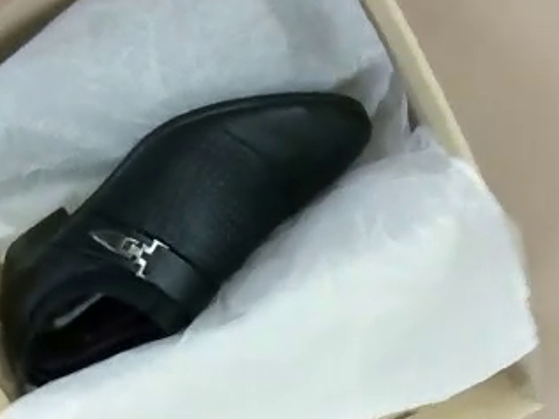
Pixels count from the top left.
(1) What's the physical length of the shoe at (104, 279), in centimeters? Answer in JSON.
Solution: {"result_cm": 27.3}
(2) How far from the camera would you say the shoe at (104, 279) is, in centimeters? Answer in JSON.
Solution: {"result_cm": 37.2}
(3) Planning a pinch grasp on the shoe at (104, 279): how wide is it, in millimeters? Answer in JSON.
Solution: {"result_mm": 95}
